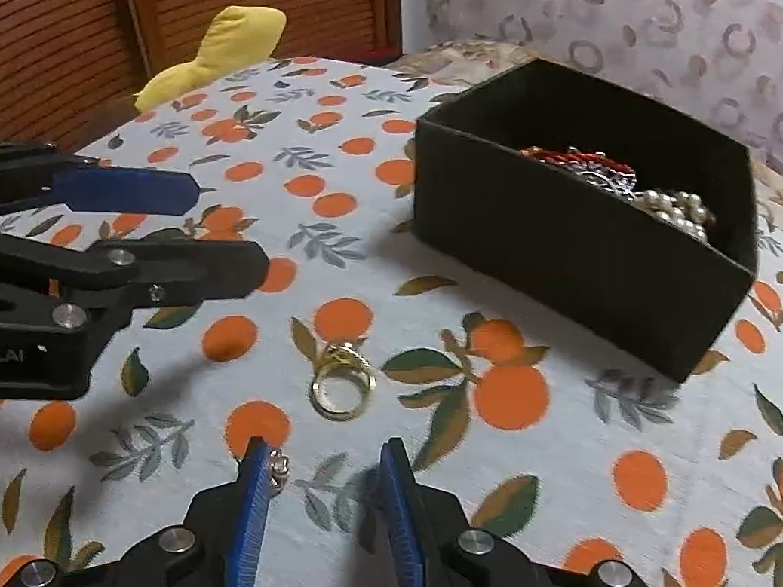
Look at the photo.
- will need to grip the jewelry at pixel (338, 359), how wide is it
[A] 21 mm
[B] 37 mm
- [A] 21 mm
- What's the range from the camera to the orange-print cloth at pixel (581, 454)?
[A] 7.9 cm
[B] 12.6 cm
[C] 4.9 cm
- [B] 12.6 cm
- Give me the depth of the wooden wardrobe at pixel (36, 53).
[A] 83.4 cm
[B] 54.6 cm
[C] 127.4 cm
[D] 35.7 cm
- [B] 54.6 cm
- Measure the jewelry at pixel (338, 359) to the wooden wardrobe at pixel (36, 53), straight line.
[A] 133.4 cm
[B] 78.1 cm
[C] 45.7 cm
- [B] 78.1 cm
